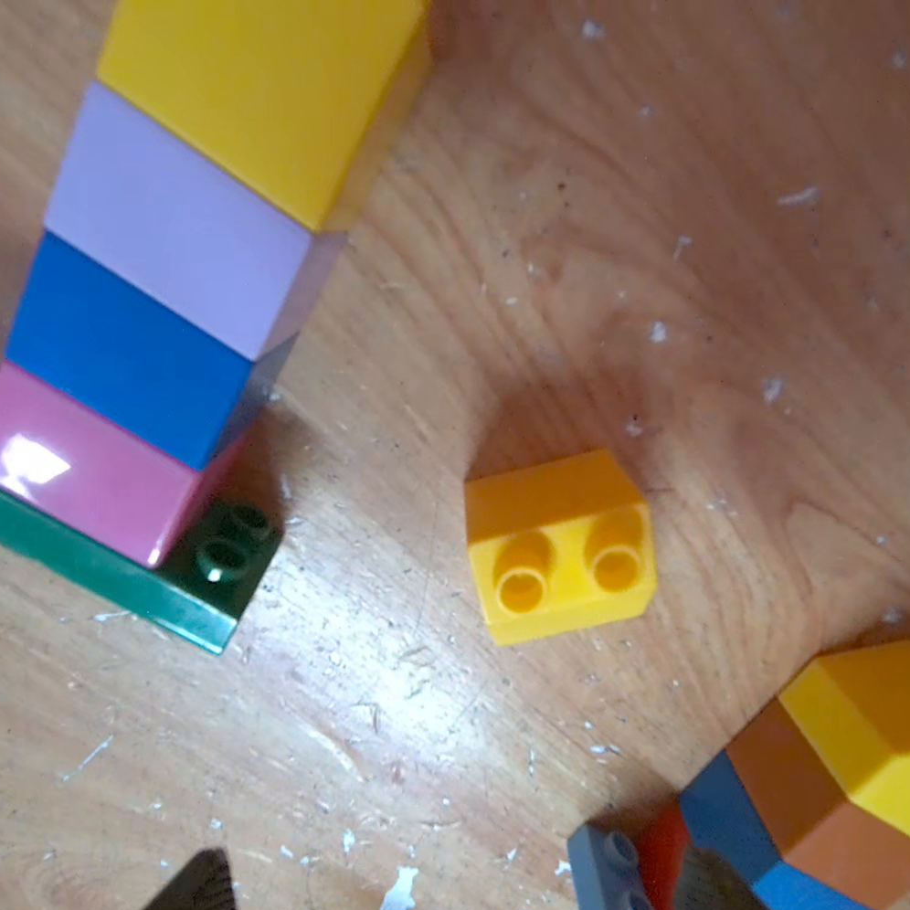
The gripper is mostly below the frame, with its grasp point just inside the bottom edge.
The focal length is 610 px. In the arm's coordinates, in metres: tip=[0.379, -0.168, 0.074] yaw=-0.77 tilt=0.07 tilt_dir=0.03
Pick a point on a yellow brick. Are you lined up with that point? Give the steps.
Yellow brick: at (559, 545)
Going straight down, the gripper lands at: (435, 649)
Offset right in the image ≈ 0.022 m
Offset up in the image ≈ 0.039 m
Image right, in the arm's axes = (cos(yaw), sin(yaw)) = (cos(-0.77), sin(-0.77)) = (0.718, -0.696)
Image up, in the arm's axes = (-sin(yaw), cos(yaw)) = (0.696, 0.718)
Move = offset right × image right + offset up × image up = 0.022 × (0.718, -0.696) + 0.039 × (0.696, 0.718) = (0.043, 0.013) m
New position = tip + move = (0.379, -0.168) + (0.043, 0.013) = (0.422, -0.155) m
Length of the move = √(0.043² + 0.013²) = 0.045 m
Lined up (within 0.02 m)? 0.045 ≥ 0.02, so no
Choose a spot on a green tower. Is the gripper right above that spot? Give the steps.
Green tower: at (130, 381)
Going straight down, the gripper lands at: (435, 649)
Offset right in the image ≈ -0.046 m
Offset up in the image ≈ 0.067 m
Image right, in the arm's axes = (cos(yaw), sin(yaw)) = (cos(-0.77), sin(-0.77)) = (0.718, -0.696)
Image up, in the arm's axes = (-sin(yaw), cos(yaw)) = (0.696, 0.718)
Move = offset right × image right + offset up × image up = -0.046 × (0.718, -0.696) + 0.067 × (0.696, 0.718) = (0.014, 0.080) m
New position = tip + move = (0.379, -0.168) + (0.014, 0.080) = (0.393, -0.088) m
Length of the move = √(0.014² + 0.080²) = 0.081 m
Lined up (within 0.02 m)? 0.081 ≥ 0.02, so no
